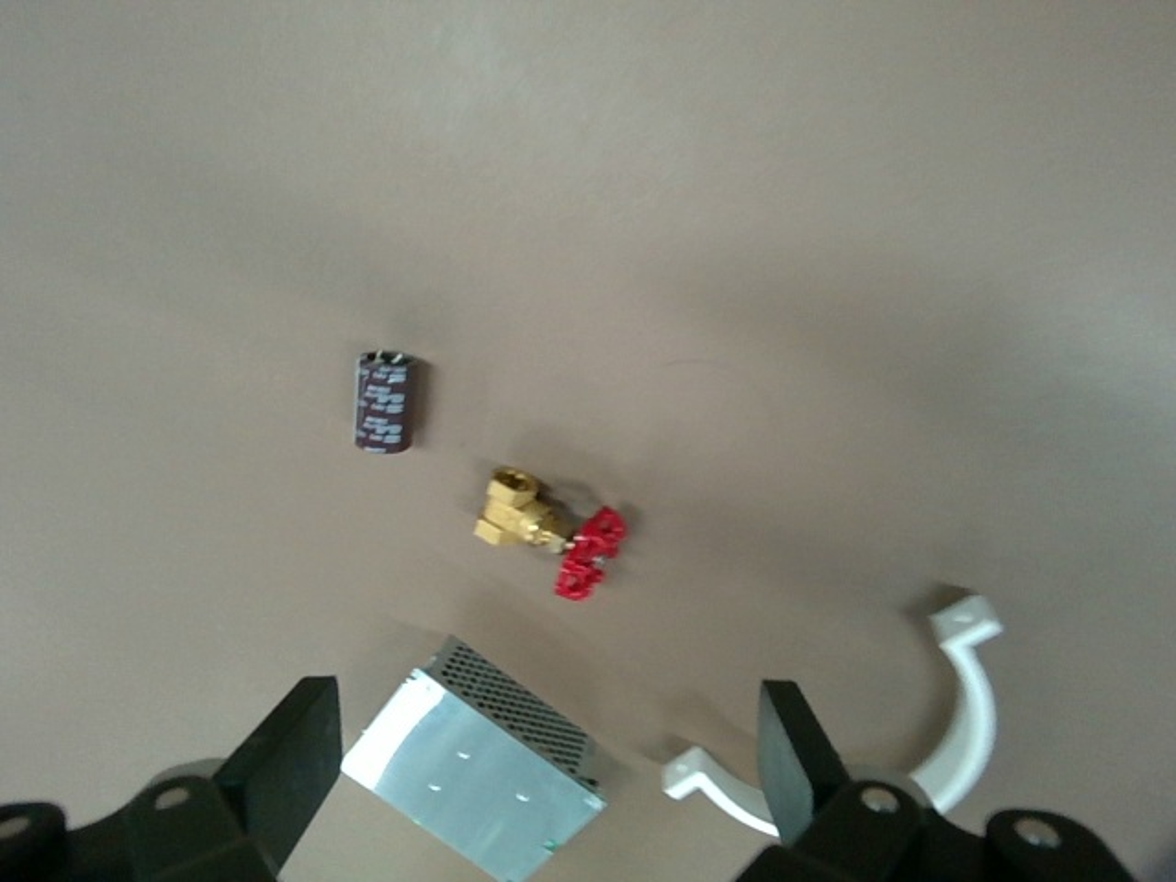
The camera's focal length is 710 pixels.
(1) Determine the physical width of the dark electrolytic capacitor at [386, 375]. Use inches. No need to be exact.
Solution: For the dark electrolytic capacitor at [386, 375], the width is 1in.
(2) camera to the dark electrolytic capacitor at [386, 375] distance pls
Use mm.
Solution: Seen from the camera, the dark electrolytic capacitor at [386, 375] lies at a depth of 350mm.
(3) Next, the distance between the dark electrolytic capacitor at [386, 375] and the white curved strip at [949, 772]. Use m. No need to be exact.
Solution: Measured in 3D, the distance from the dark electrolytic capacitor at [386, 375] to the white curved strip at [949, 772] is 0.35m.
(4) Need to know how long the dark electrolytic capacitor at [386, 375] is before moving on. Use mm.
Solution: Taking its longest dimension, the dark electrolytic capacitor at [386, 375] measures about 51mm.
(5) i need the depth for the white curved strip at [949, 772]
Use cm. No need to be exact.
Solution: In this image, the depth of the white curved strip at [949, 772] is roughly 37cm.
